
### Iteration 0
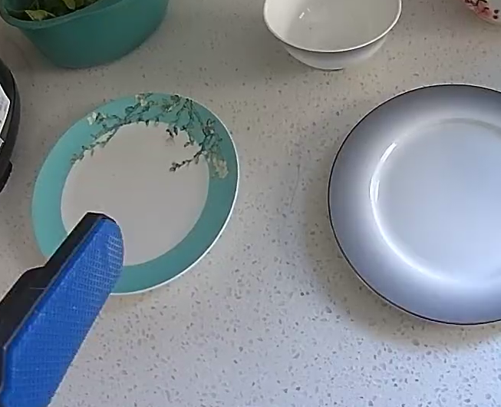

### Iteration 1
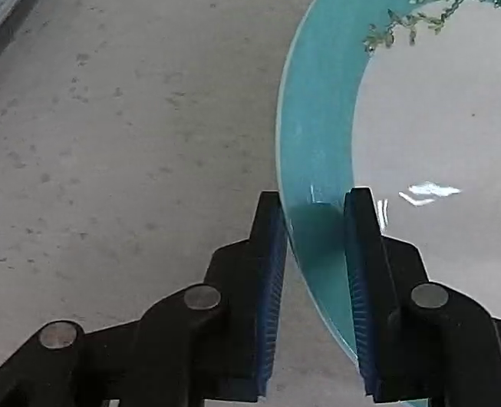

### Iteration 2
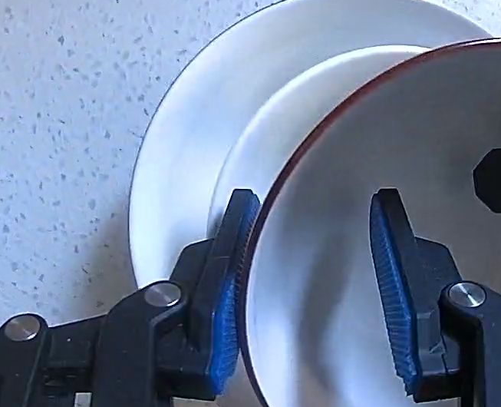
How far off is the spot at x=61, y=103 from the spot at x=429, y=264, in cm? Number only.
18.3
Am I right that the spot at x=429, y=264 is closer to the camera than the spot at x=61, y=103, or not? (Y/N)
Y
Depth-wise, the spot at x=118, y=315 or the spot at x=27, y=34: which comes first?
spot at x=118, y=315
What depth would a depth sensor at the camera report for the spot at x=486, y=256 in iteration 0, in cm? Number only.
35.4
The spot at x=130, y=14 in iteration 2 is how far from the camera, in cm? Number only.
21.3
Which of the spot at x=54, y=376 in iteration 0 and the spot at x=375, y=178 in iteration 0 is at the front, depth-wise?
spot at x=54, y=376 in iteration 0
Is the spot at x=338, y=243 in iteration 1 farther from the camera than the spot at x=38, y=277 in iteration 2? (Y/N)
N
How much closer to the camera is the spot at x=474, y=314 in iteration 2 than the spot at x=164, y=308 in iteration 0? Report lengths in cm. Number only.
31.1
